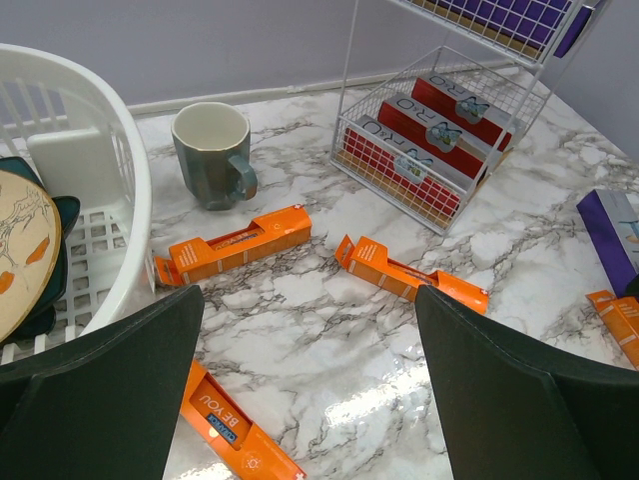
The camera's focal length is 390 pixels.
To find the grey-green mug near (212, 130) in a copy of this photo flipped top-to-bottom, should you look on the left or right?
Left
Shifting the gripper to the camera's left: is that moving closer to the grey-green mug near (212, 130)?
Yes
